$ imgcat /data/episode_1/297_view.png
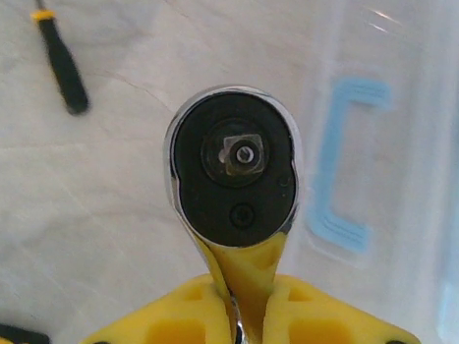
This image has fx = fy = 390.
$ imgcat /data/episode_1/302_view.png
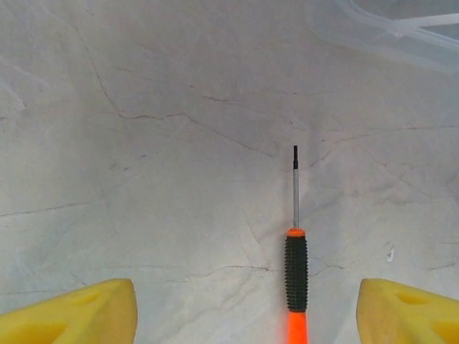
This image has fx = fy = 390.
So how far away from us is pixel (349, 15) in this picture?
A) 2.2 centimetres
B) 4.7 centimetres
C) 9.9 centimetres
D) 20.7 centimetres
D
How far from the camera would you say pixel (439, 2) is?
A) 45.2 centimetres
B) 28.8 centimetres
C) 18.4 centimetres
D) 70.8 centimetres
B
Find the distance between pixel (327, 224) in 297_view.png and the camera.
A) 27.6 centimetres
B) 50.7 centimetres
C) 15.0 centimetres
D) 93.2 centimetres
A
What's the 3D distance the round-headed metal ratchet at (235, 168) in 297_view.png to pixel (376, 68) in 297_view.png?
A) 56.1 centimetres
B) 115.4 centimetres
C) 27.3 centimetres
C
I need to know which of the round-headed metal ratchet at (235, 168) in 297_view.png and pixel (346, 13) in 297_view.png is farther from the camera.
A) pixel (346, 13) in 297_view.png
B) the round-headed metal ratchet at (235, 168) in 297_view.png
A
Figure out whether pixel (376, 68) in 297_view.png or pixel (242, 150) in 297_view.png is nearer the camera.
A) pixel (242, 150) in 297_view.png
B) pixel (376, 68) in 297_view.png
A
